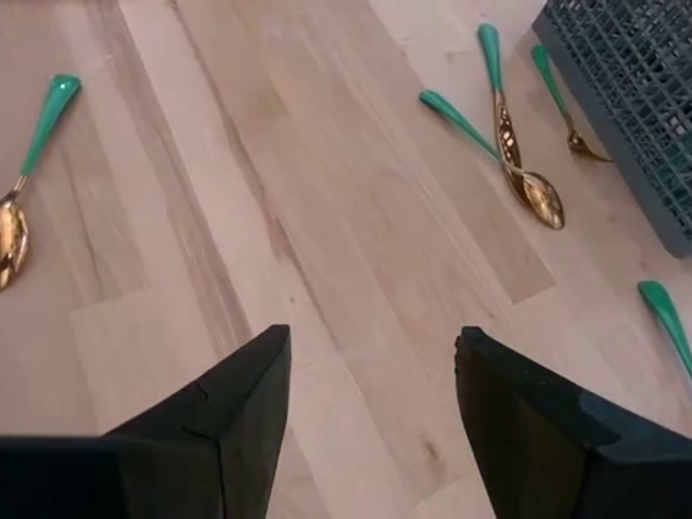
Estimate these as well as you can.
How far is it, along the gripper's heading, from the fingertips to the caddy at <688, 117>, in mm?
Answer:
About 297 mm.
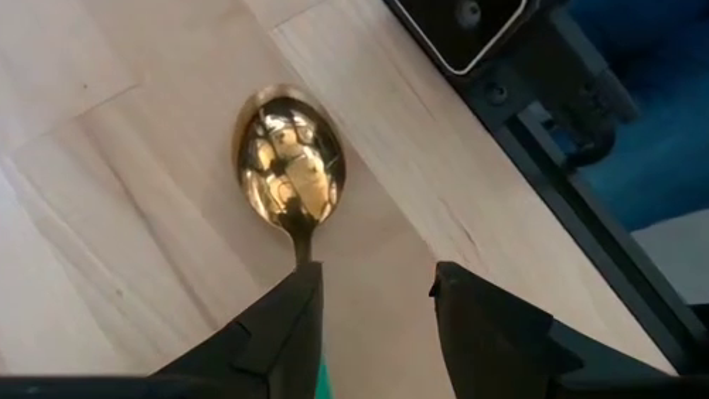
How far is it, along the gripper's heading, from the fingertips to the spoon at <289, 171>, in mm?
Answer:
About 29 mm.
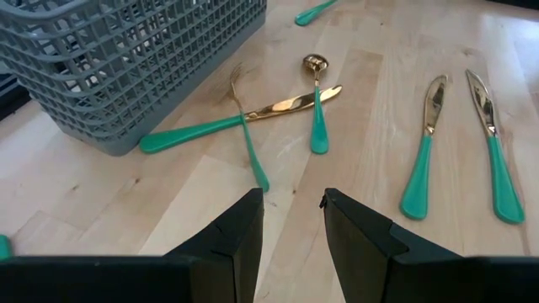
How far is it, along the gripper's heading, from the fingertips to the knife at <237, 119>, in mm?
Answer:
About 183 mm.
